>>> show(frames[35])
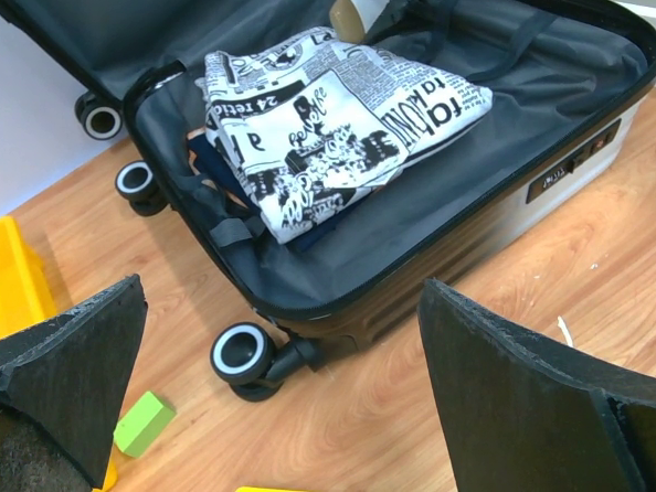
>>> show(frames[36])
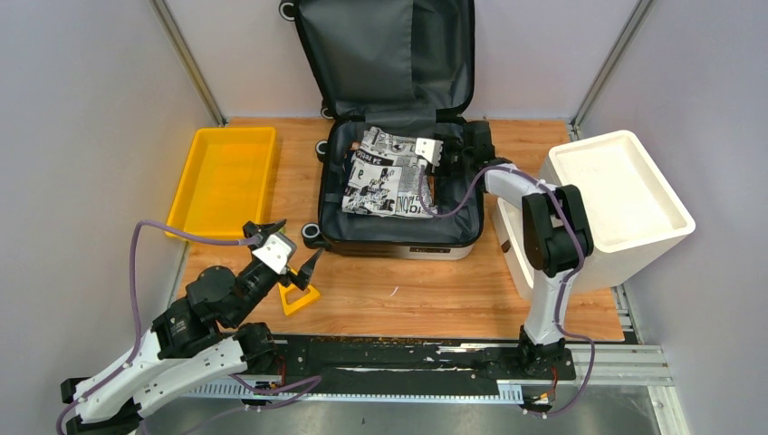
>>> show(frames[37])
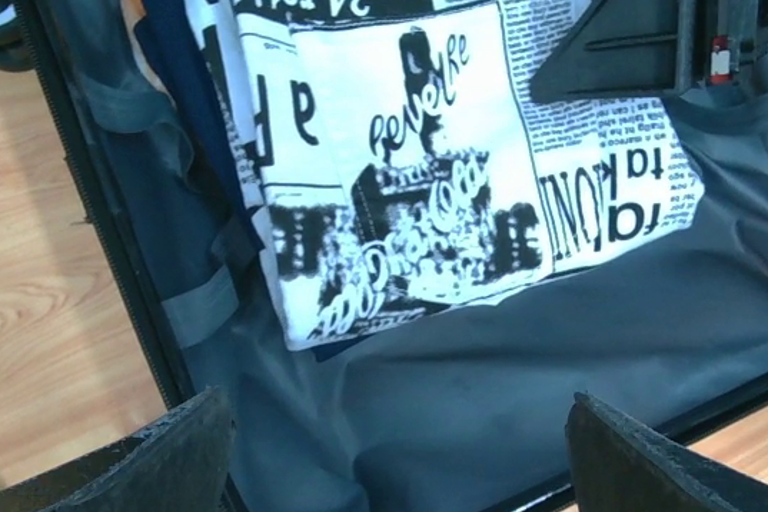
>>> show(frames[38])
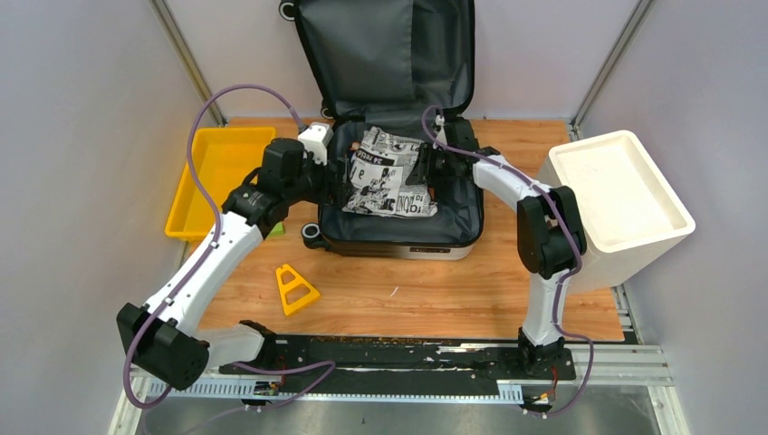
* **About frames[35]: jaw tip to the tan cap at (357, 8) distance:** 43 cm
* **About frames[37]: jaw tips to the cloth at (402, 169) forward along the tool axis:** 17 cm
